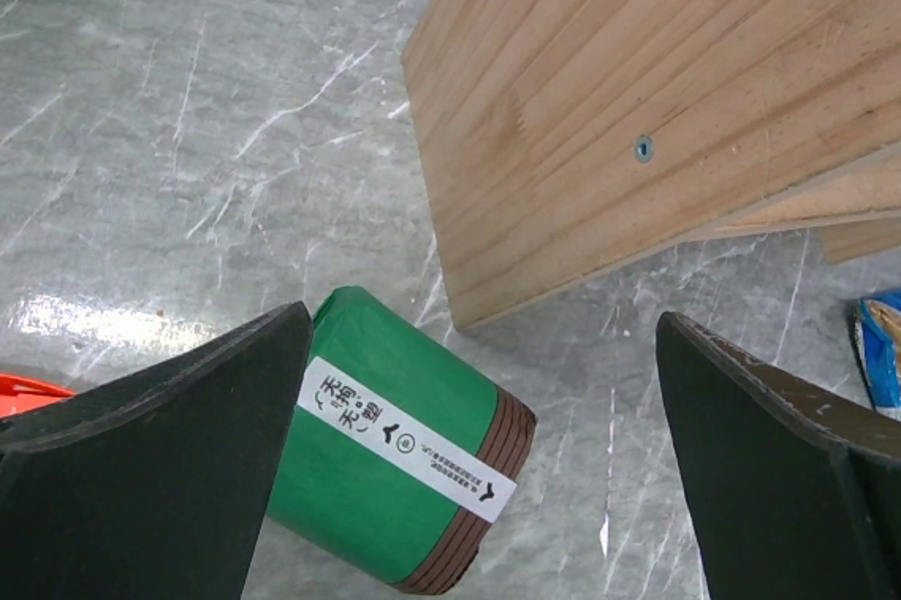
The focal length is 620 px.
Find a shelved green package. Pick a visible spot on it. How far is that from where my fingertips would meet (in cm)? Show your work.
Where the fingertips would meet: pixel (480, 323), depth ≈ 14.9 cm
Shelved green package: pixel (406, 450), depth ≈ 25.7 cm
Forward = object depth − fingertip depth = 25.7 − 14.9 = 10.8 cm
Right of the fingertips ≈ -3.5 cm
Down from the fingertips ≈ 6.6 cm
Straight-line distance = √(forward² + right² + down²) = √(10.8² + (-3.5)² + 6.6²) = 13.1 cm
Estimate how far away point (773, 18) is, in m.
0.18
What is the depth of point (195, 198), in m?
0.35
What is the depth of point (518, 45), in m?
0.30
